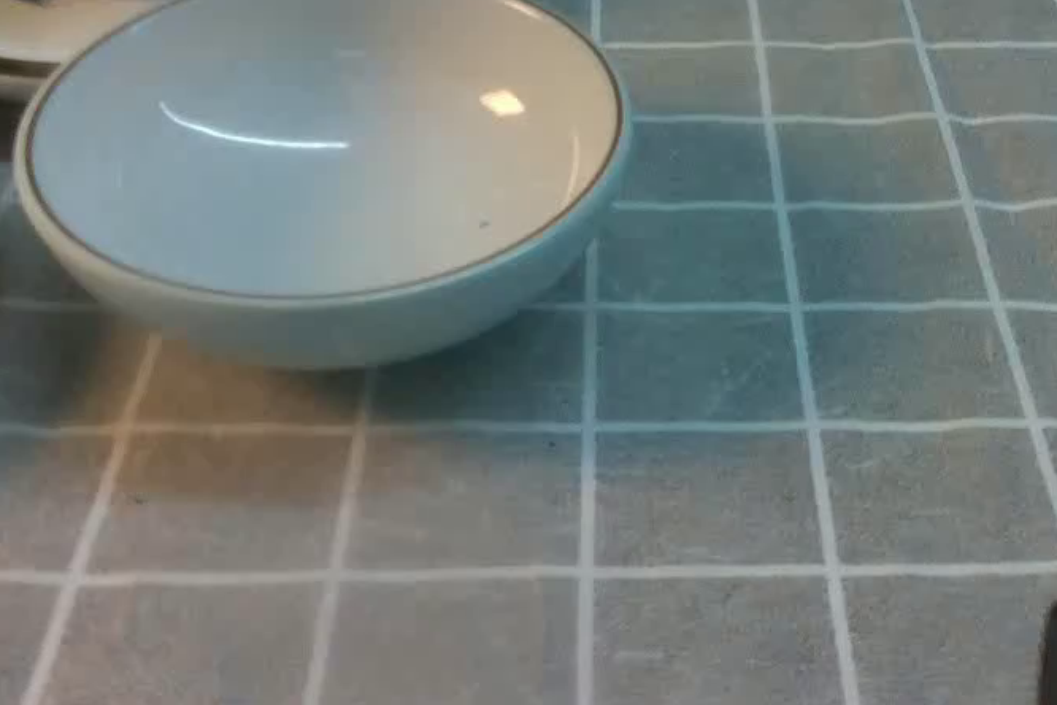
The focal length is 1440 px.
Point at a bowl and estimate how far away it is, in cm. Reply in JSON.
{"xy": [318, 156], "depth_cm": 36.1}
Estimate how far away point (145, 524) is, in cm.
29.0
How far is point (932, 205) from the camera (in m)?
0.380
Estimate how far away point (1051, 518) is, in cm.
30.2
